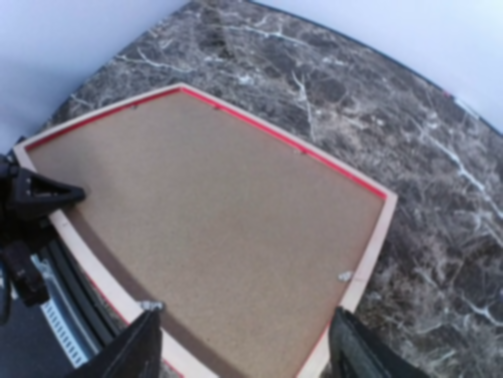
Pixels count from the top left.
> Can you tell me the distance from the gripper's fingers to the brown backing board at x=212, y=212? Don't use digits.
Seven inches.
